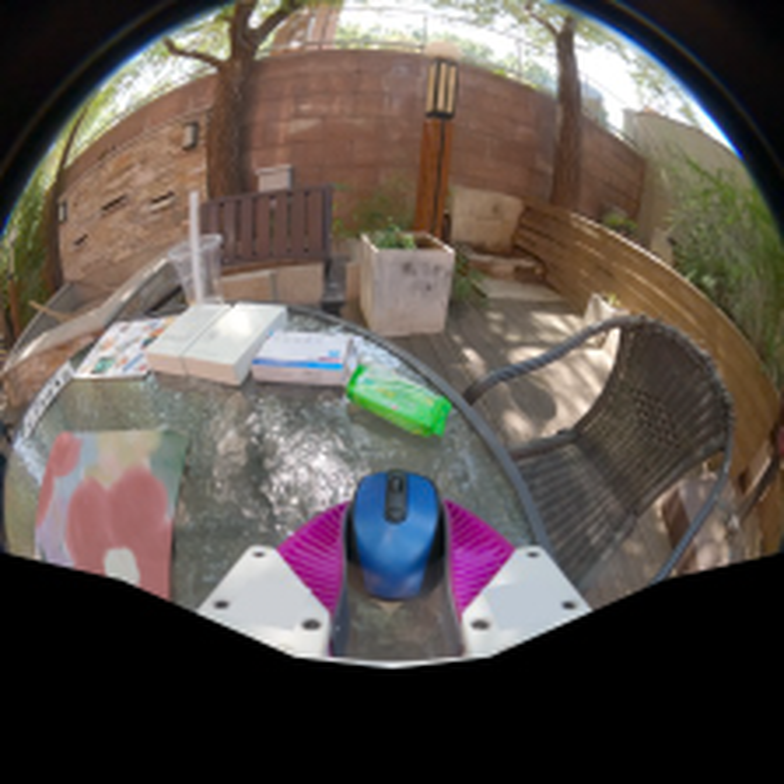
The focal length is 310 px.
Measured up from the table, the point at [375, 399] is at 18 mm.
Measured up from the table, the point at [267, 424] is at 0 mm.
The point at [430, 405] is 17 mm above the table.
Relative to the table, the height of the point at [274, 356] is 19 mm.
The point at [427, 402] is 16 mm above the table.
